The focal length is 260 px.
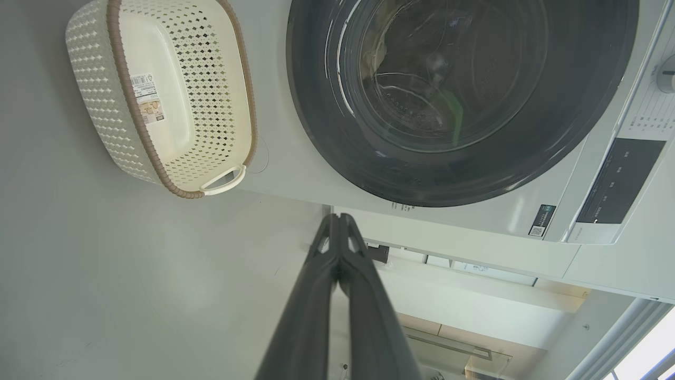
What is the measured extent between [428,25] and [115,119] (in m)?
0.460

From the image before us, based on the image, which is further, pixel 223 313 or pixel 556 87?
pixel 223 313

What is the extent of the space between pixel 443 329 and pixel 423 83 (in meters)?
4.061

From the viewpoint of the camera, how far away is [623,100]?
32.9cm

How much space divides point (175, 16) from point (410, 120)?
415 mm

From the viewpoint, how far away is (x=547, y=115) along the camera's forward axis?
355 mm

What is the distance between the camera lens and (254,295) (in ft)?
2.688

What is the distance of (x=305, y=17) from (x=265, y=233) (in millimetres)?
646

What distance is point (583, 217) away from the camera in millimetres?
408

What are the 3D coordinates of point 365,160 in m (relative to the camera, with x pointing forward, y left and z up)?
(0.457, -0.049, 0.042)

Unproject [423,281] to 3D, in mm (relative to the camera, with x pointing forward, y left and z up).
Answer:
(3275, -1098, -1251)

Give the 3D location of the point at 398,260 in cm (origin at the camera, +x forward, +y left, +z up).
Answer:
(352.3, -83.0, -105.9)

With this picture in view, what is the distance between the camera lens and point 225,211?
0.641 m

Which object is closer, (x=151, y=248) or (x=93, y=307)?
(x=93, y=307)

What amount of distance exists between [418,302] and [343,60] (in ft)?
12.181

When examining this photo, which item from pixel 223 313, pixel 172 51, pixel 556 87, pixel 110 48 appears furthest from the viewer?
pixel 223 313

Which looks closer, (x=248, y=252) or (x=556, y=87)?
(x=556, y=87)

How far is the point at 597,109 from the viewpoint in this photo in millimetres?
326

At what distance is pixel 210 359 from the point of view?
25.16 inches

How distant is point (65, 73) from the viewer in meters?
0.301

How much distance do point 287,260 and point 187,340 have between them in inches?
19.26

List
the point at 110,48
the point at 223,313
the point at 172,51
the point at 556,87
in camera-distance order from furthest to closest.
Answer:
1. the point at 223,313
2. the point at 172,51
3. the point at 556,87
4. the point at 110,48

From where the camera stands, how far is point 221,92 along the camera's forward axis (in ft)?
1.517
